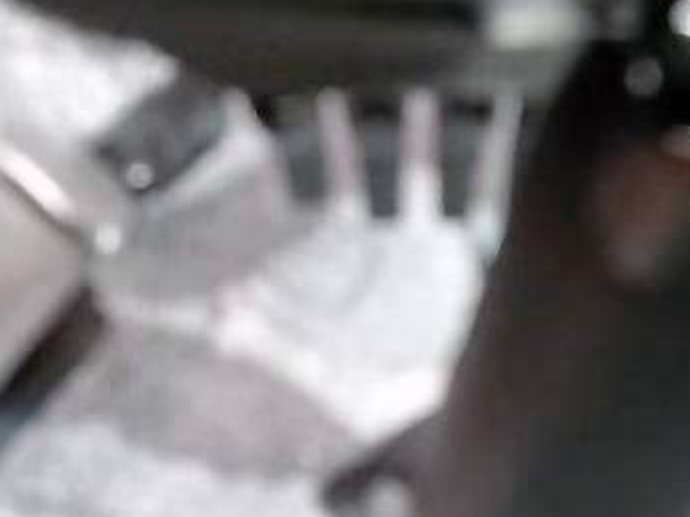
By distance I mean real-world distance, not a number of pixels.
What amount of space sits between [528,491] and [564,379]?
19 millimetres

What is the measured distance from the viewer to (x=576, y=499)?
7.0 centimetres

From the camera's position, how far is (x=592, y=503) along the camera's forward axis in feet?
0.227

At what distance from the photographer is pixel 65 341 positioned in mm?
247

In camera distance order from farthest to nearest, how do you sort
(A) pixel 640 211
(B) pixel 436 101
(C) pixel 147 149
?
(C) pixel 147 149 > (B) pixel 436 101 > (A) pixel 640 211

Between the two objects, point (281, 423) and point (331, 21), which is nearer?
point (331, 21)

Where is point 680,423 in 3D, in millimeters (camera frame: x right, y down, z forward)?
(35, 17, 59)

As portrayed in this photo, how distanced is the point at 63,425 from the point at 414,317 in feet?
0.959

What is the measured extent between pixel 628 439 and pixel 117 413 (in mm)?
504

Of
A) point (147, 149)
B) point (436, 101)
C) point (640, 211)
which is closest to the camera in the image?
point (640, 211)

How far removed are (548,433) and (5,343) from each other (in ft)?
0.612

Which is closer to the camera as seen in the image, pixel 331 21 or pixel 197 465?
pixel 331 21

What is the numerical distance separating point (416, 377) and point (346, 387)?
0.216ft

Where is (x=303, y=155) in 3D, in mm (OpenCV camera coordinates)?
(-8, -22, 133)

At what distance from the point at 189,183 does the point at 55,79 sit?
0.113 meters

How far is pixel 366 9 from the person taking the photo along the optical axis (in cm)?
5.4

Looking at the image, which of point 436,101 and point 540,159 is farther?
point 436,101

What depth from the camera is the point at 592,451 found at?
66 millimetres

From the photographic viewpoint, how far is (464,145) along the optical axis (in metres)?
0.121

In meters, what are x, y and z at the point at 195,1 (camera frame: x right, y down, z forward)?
(-0.013, -0.022, 0.055)

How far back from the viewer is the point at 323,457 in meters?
0.544

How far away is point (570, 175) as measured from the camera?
0.191ft

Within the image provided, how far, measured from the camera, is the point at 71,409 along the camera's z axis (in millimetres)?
501
